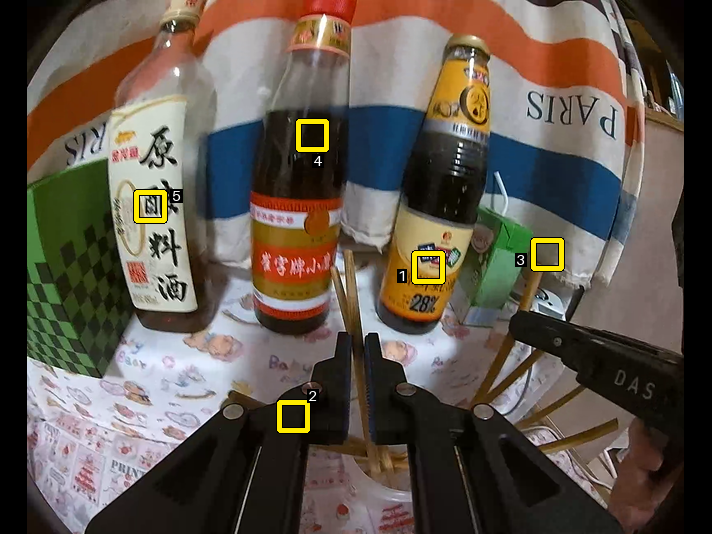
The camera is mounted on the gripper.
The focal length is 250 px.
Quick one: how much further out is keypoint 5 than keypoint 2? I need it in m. 0.044 m
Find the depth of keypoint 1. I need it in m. 0.174 m
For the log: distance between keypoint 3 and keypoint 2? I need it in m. 0.259 m
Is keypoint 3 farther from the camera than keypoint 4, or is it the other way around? keypoint 3
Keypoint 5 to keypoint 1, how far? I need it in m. 0.187 m
